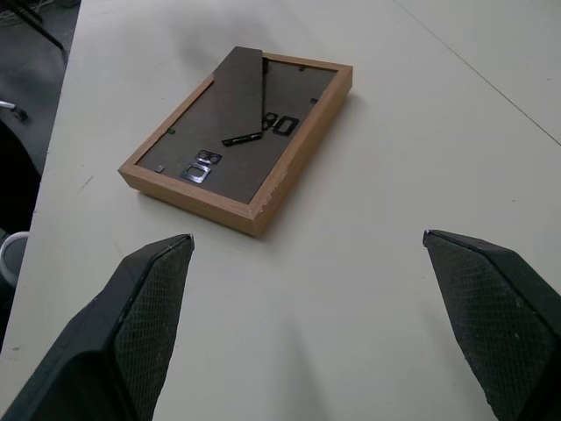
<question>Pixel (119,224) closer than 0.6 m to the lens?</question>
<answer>Yes.</answer>
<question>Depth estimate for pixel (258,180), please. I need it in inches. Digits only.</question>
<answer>8.4</answer>
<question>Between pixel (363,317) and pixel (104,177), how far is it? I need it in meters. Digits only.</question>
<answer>0.218</answer>
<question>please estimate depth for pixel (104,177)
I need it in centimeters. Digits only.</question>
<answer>27.0</answer>
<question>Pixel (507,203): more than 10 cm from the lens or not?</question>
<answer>Yes.</answer>
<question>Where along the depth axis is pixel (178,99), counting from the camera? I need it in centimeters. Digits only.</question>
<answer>32.3</answer>
